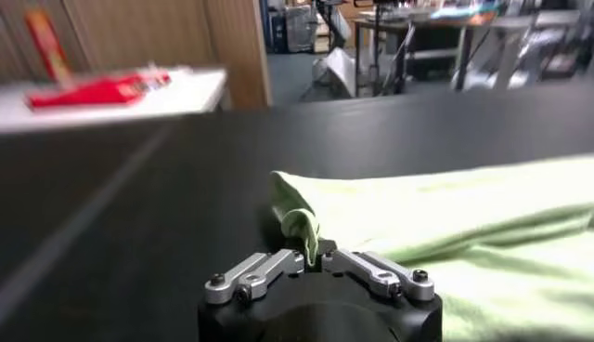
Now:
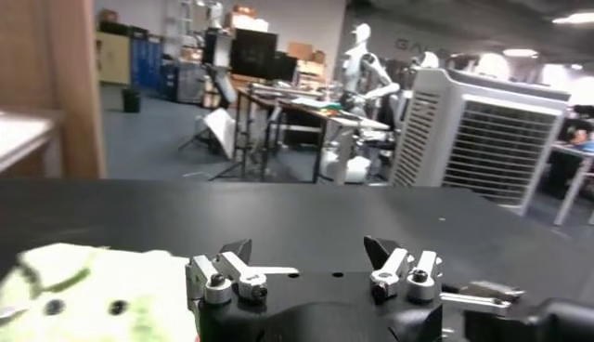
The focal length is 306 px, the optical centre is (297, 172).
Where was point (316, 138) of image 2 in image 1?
[450, 61]
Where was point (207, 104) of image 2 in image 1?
[317, 49]
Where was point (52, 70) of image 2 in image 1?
[209, 28]
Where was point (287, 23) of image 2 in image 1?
out of view
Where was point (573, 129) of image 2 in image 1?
out of view
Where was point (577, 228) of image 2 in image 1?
out of view
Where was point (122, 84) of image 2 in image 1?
hidden
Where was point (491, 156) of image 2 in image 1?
out of view
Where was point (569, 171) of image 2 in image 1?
out of view
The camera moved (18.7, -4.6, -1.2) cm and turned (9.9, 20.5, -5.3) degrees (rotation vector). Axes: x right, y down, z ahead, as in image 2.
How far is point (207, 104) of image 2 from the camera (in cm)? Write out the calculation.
Same point in image 1: (317, 49)
Lens distortion: small
With the camera's turn undone = (317, 49) rotated by (-9.9, -20.5, 5.3) degrees = (216, 101)
Shift in x = 216 − 207 = 9 px, too small to triangulate
Depth ≈ 587.3 cm
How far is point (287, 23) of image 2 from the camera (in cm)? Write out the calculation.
Same point in image 1: out of view, so can't triangulate
Depth ≈ 677.7 cm
